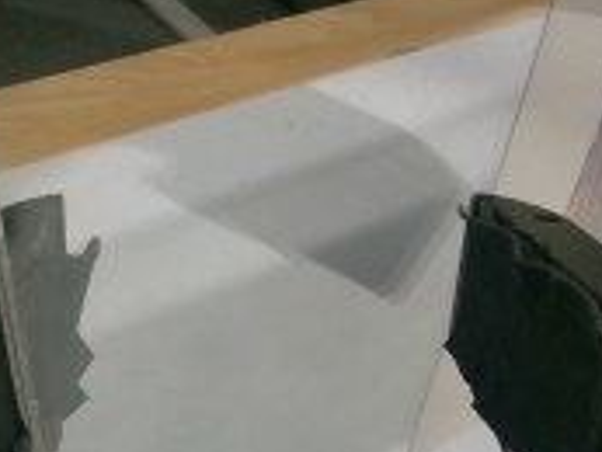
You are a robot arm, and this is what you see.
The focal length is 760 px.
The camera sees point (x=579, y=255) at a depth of 9.2cm.
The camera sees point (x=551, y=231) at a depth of 9.8cm.
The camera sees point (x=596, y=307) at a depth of 8.2cm.
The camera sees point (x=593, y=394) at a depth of 8.1cm.
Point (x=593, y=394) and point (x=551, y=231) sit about 2.3cm from each other.
